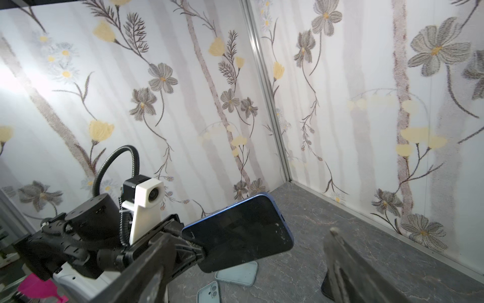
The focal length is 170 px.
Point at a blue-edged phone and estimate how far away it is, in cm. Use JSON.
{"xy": [244, 234], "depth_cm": 21.5}
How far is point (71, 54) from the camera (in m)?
0.553
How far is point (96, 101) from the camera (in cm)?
60.1
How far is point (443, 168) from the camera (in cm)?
43.1
